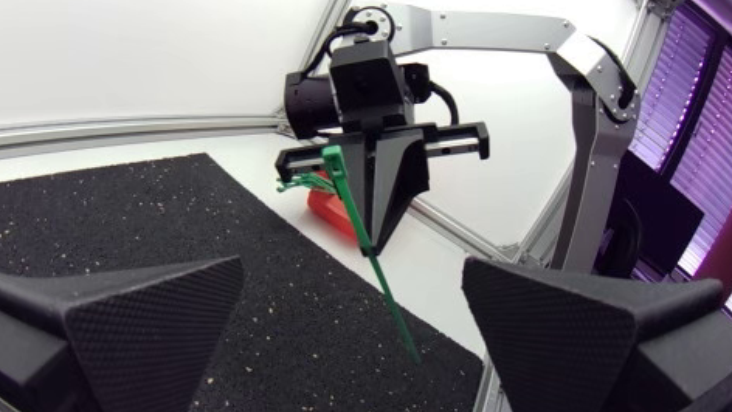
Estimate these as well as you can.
Q1. Say which is more distant from the camera: the point at <92, 394> or the point at <250, 387>.
A1. point at <250, 387>

Q2. Please tell me the depth of the point at <183, 237> as seen from the camera. Answer in mm. A rough figure will do. Just the number.
A2. 398

Q3. Give me the range from the camera to the point at <458, 372>. Answer in mm. A rough figure will do. Just the number.
A3. 413

Q4. What distance separates the point at <168, 220> from the camera, in mm? A rough figure will do. Just the number.
A4. 407

Q5. i need the depth for the point at <388, 346>
Answer in mm. A rough figure will do. Just the number.
A5. 410

Q6. distance camera the point at <100, 161>
Answer in mm. A rough figure will do. Just the number.
A6. 436

Q7. How far from the point at <168, 220> is the point at <250, 387>, in mm? A rough figure will do. Just the number.
A7. 247

